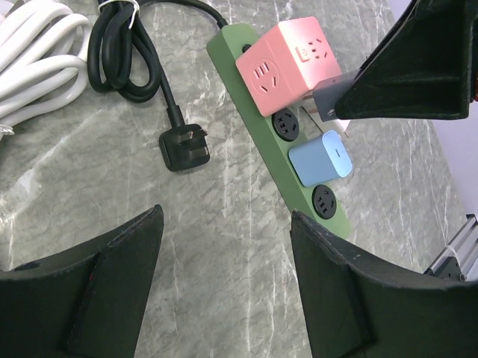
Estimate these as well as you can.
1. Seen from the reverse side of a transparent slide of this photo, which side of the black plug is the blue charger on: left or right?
Left
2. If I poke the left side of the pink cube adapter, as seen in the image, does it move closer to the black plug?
No
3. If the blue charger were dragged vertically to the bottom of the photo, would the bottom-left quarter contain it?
No
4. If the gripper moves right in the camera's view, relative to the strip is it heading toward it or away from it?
Toward it
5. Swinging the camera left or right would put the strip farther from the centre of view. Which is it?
Left
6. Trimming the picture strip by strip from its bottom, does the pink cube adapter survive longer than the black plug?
Yes
